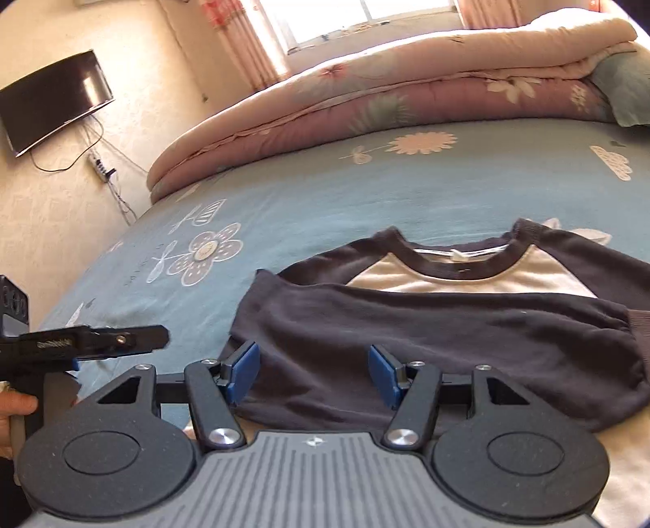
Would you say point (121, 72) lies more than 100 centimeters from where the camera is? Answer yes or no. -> yes
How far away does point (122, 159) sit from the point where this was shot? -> The camera is 149.0 centimeters from point (122, 159).
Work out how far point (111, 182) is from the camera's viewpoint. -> Maybe 143.3 centimeters.
